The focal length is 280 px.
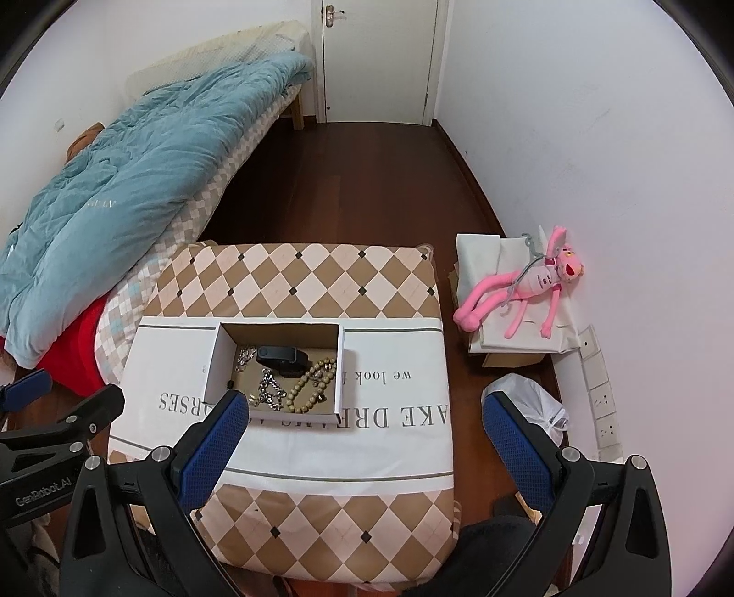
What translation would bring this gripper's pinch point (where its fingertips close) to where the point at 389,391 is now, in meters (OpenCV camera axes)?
(0.035, 0.076, 0.264)

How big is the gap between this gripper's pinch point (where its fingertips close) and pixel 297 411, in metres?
0.27

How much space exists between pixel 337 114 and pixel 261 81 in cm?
111.9

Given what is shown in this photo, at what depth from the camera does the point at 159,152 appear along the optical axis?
1.614 feet

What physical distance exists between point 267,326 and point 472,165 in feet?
4.99

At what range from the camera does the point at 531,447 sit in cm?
7.2

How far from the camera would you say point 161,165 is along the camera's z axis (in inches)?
19.08

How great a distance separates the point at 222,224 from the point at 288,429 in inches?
47.22

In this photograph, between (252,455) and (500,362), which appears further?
(500,362)

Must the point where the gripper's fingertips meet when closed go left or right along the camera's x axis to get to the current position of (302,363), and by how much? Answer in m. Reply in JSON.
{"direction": "left", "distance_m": 0.087}

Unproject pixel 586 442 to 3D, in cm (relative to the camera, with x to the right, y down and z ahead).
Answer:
(64.7, 37.7, 56.8)

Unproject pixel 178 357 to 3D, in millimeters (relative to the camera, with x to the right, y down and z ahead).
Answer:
(-317, 76, 404)

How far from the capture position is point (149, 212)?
0.46m

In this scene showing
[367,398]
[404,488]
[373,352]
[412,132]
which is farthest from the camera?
[412,132]

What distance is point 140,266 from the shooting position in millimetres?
477

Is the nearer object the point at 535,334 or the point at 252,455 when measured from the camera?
the point at 252,455

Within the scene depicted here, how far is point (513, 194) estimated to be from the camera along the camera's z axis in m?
0.99

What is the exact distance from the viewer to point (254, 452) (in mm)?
337

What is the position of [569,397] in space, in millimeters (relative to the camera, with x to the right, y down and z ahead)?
(639, 264, 685)

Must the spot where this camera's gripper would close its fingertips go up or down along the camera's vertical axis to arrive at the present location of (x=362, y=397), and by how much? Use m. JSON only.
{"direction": "down", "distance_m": 0.084}

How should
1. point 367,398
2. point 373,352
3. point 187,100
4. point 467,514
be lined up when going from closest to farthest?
point 367,398
point 373,352
point 467,514
point 187,100

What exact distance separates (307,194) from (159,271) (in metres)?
0.98

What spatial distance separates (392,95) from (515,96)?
1.27 metres

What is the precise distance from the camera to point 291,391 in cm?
38.1

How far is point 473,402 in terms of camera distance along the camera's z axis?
0.82m

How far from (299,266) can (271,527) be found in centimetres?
43.6

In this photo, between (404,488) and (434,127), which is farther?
(434,127)
